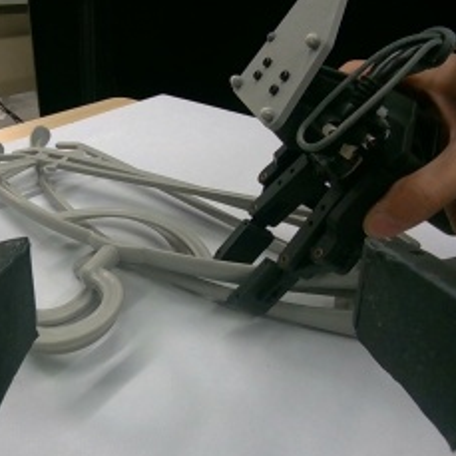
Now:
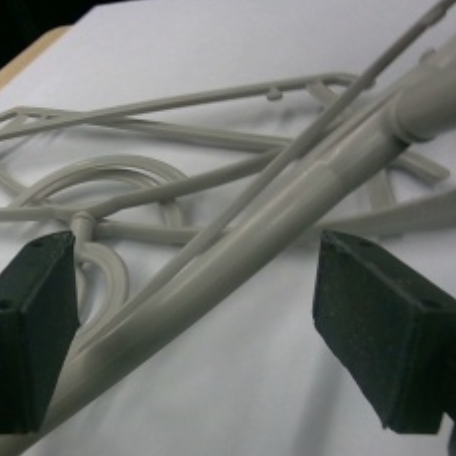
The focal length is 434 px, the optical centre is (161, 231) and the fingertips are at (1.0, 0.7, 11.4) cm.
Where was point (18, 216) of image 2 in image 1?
[62, 229]
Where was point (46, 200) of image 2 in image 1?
[85, 221]
